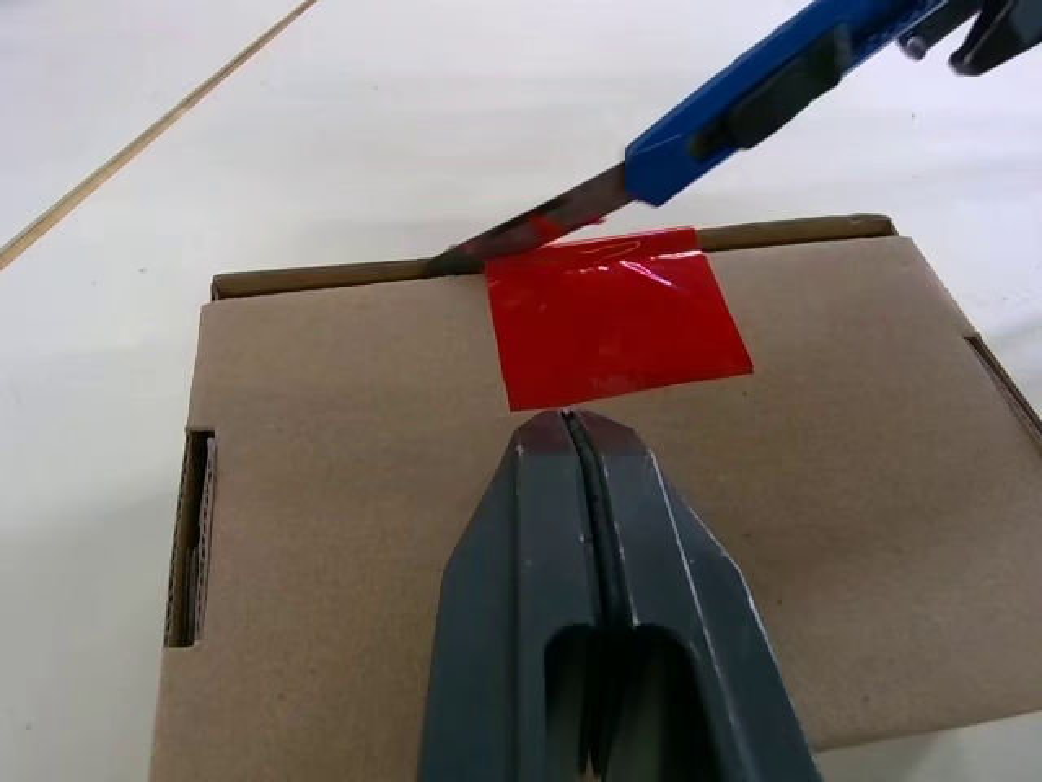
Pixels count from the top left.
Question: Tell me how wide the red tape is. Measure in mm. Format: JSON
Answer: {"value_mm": 45}

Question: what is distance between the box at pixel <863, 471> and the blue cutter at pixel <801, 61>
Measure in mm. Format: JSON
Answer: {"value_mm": 71}

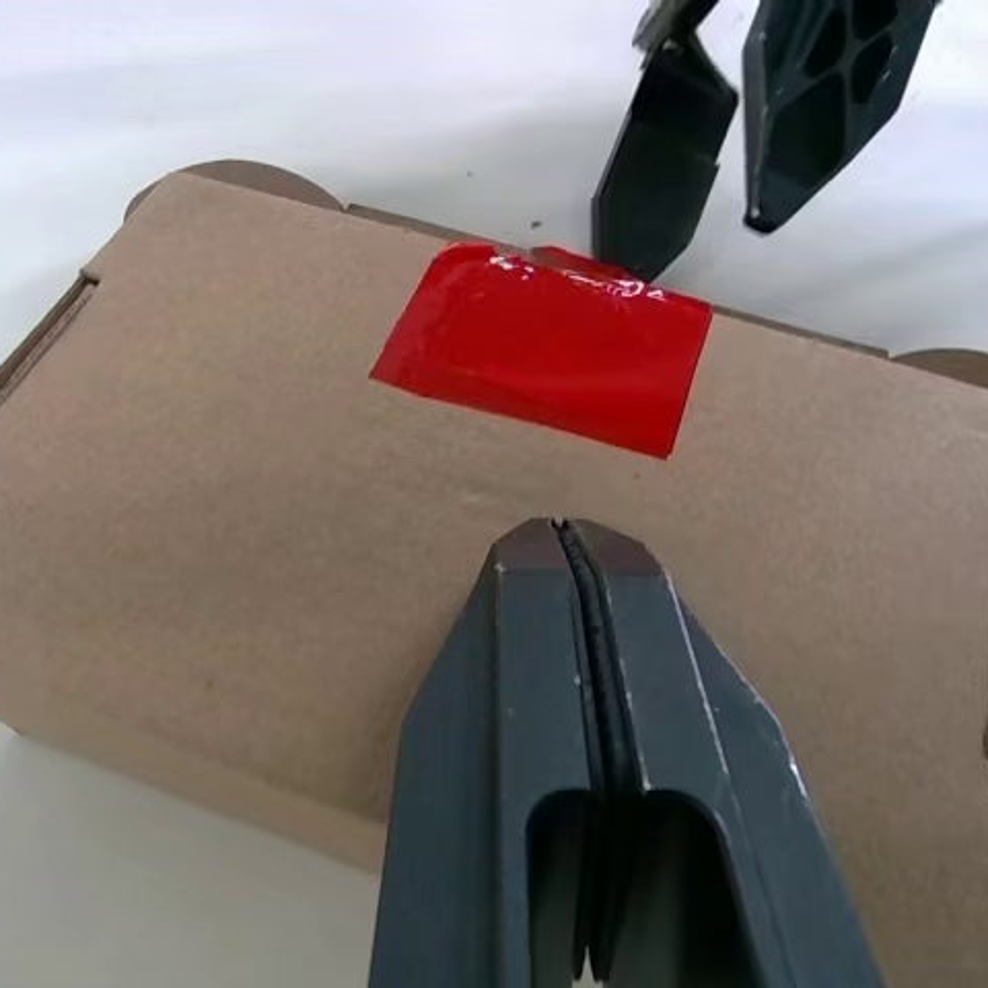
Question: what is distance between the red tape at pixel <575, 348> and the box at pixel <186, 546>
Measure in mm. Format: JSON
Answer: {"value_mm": 60}

